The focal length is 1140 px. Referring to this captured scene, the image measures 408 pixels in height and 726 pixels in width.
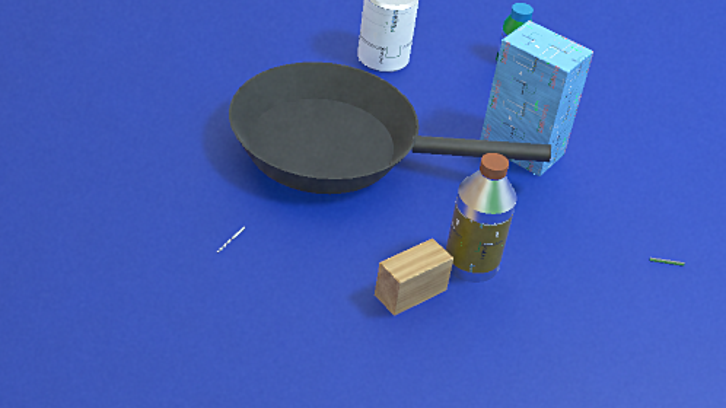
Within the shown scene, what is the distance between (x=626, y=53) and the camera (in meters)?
1.71

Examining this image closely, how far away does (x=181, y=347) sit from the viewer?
1.20 meters

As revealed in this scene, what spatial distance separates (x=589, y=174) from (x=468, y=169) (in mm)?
161

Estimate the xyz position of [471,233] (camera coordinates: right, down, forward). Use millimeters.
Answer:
(120, 33, 1266)

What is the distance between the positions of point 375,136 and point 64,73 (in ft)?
1.39

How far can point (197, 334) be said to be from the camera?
1.21 metres

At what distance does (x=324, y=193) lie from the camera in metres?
1.40

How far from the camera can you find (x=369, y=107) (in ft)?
5.00

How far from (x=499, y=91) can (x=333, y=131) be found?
0.22 meters

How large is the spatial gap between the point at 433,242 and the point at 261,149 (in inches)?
11.35

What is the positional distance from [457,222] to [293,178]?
0.21m

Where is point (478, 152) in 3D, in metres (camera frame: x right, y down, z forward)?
(0.143, -0.064, 1.411)

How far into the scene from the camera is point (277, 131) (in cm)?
147.4

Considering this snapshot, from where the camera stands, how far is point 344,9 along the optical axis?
1717 millimetres

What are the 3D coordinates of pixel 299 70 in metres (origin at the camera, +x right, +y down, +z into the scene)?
(-0.084, -0.178, 1.522)

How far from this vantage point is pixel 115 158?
4.620 feet

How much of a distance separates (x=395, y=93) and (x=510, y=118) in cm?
15.8

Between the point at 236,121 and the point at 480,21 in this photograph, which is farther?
the point at 480,21

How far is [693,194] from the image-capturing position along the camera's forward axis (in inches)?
58.07
